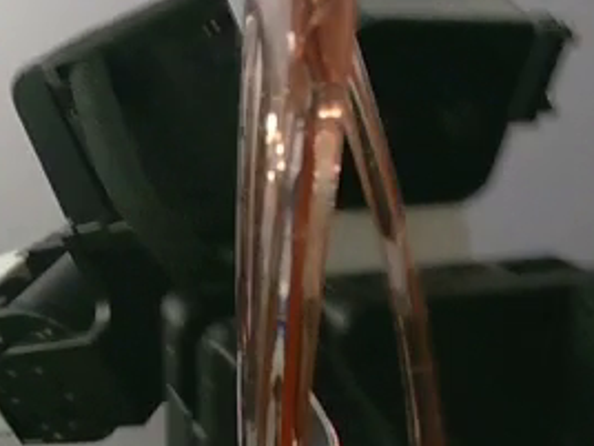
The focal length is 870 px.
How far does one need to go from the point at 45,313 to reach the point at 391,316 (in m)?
0.145

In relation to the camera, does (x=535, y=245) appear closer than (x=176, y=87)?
No

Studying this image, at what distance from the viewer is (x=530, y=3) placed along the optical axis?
71.0cm

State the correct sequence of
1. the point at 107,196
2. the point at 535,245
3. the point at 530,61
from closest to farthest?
the point at 530,61 < the point at 107,196 < the point at 535,245

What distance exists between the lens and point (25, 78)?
0.254 m

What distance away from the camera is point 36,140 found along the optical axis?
0.262 metres

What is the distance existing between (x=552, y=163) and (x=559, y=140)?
0.019 metres

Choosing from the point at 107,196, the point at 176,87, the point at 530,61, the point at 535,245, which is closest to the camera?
the point at 530,61

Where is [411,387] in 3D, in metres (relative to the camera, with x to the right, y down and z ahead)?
(0.023, 0.033, 0.175)

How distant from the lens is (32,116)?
258mm

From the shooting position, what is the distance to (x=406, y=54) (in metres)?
0.160

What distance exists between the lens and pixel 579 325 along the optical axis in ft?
0.610

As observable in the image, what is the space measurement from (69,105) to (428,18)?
0.413 ft

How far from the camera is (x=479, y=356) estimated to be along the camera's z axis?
0.186 m

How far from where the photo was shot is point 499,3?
0.172m

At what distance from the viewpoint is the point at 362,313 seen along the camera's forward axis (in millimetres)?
171

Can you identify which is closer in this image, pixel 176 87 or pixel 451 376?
pixel 451 376

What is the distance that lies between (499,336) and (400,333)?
0.027 meters

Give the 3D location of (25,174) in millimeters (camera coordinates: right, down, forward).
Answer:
(-223, -40, 700)

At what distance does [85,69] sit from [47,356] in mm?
97

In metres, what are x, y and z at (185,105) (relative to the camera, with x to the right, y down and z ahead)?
(-0.031, -0.032, 0.235)

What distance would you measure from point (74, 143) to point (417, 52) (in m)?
0.129
